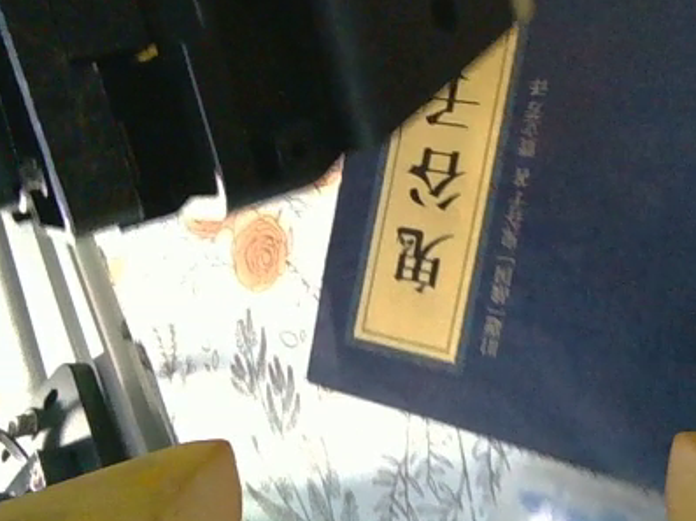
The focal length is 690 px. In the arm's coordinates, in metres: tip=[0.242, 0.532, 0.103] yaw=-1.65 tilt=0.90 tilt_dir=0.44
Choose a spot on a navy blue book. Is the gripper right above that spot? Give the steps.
Navy blue book: at (598, 258)
Spot straight below the gripper: (627, 452)
Offset right in the image ≈ -0.001 m
Offset up in the image ≈ 0.044 m
Image right, in the arm's axes = (cos(yaw), sin(yaw)) = (cos(-1.65), sin(-1.65)) = (-0.079, -0.997)
Image up, in the arm's axes = (-sin(yaw), cos(yaw)) = (0.997, -0.079)
Move = offset right * image right + offset up * image up = -0.001 * (-0.079, -0.997) + 0.044 * (0.997, -0.079) = (0.044, -0.002) m
Target = tip + move = (0.242, 0.532) + (0.044, -0.002) = (0.286, 0.530) m
Length of the move = sqrt(0.044^2 + (-0.002)^2) = 0.044 m
Lined up (within 0.02 m)? 0.044 >= 0.02, so no
